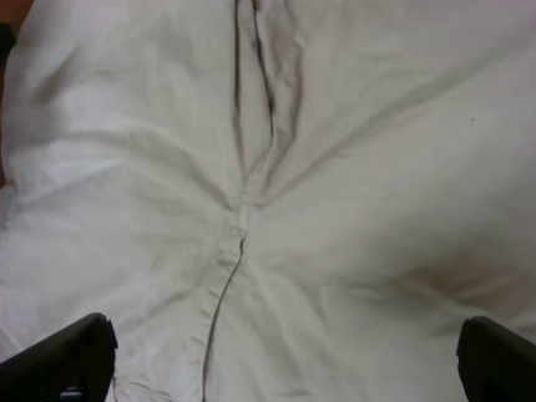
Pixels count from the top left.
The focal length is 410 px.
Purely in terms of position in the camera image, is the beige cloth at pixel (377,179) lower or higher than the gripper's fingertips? higher
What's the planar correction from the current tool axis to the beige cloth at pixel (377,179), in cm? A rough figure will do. 6 cm to the right, 3 cm down
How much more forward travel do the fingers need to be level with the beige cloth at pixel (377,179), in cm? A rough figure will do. about 18 cm
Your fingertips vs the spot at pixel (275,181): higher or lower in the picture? lower
